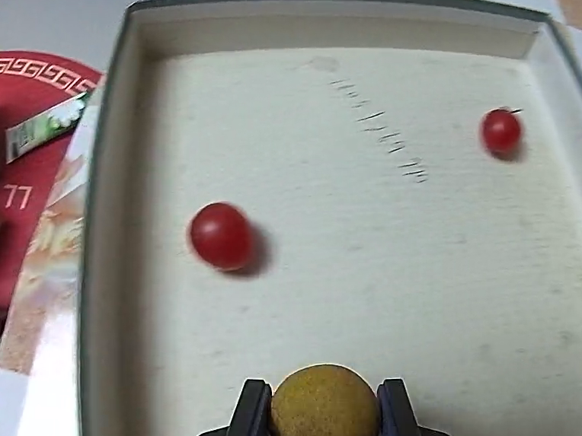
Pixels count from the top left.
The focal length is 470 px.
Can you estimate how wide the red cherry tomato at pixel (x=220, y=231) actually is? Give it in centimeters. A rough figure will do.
Just about 2 cm.

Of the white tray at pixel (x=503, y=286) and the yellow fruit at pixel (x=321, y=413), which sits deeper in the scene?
The white tray.

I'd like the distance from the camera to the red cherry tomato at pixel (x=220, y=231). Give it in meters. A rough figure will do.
Roughly 0.15 m from the viewpoint.

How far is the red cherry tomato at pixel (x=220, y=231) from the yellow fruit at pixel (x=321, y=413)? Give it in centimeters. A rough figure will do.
That's roughly 8 cm.

